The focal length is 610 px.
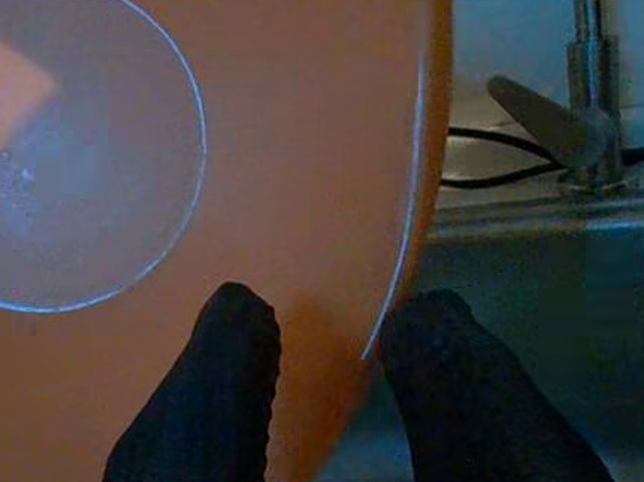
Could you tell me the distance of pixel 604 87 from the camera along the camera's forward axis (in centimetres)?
34.2

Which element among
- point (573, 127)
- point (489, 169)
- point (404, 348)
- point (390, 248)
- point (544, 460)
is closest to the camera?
point (544, 460)

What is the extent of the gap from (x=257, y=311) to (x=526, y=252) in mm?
285

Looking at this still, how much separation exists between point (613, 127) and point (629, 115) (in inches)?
2.61

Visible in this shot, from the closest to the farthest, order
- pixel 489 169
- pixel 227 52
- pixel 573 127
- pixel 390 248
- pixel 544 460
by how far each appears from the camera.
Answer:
1. pixel 544 460
2. pixel 390 248
3. pixel 227 52
4. pixel 573 127
5. pixel 489 169

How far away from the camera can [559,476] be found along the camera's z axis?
2.41 inches

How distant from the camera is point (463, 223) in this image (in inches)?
14.39

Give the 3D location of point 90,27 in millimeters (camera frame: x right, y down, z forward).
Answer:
(-65, -60, 164)

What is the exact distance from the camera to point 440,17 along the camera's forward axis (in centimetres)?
11.0

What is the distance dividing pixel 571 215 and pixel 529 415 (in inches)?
11.72

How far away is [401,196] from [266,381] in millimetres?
46

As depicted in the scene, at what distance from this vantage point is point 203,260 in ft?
0.51

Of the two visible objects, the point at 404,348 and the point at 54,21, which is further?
the point at 54,21

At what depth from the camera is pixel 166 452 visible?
0.06m

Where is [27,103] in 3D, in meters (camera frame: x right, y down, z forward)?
(-0.085, -0.040, 0.169)

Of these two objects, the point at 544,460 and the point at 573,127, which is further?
the point at 573,127

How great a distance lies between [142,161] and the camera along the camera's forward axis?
16.5 cm

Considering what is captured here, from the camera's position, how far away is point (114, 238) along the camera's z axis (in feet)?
0.55

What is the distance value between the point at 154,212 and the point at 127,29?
0.168ft

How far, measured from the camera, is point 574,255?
0.34 metres

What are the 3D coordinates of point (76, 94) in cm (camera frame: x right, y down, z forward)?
(-7.0, -4.1, 16.7)

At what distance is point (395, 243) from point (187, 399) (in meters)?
0.05
